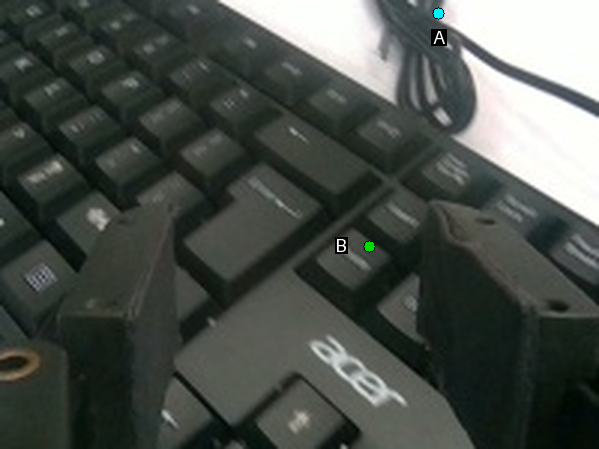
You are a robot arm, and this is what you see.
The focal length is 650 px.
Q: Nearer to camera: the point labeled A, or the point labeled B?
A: The point labeled B
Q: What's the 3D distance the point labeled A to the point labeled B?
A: ~0.130 metres
